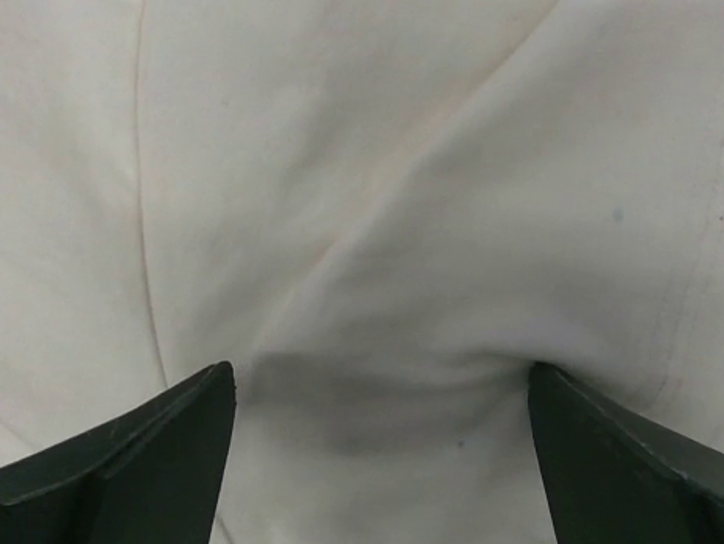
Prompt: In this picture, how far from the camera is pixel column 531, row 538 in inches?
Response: 5.9 inches.

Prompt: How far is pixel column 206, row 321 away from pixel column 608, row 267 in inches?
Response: 3.8 inches.

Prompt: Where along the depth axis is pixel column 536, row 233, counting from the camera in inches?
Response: 5.1 inches.

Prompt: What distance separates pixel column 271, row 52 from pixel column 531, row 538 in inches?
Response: 5.2 inches.

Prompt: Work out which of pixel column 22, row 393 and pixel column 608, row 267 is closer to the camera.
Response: Pixel column 608, row 267.

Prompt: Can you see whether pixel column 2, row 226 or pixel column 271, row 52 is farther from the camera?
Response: Pixel column 2, row 226.

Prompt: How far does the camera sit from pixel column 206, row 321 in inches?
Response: 6.2 inches.

